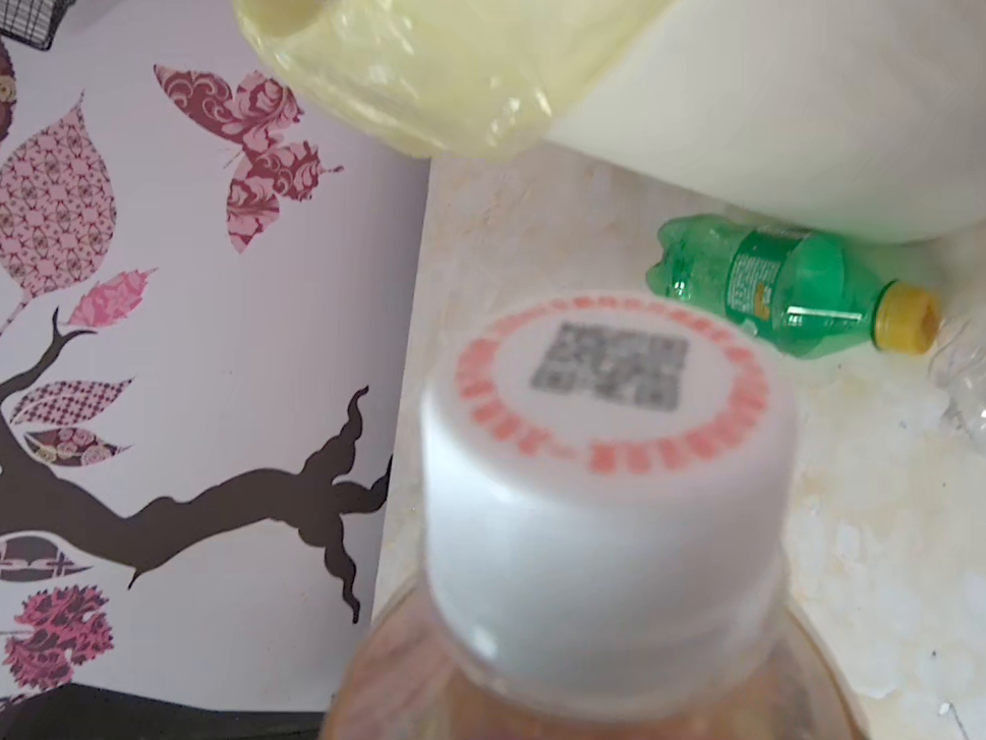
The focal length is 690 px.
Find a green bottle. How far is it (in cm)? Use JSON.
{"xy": [781, 279], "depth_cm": 33.4}
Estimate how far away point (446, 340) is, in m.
0.692
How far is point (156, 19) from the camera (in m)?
0.651
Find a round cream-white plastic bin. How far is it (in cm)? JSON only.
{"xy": [917, 33], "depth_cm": 19.6}
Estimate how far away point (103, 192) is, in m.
0.629
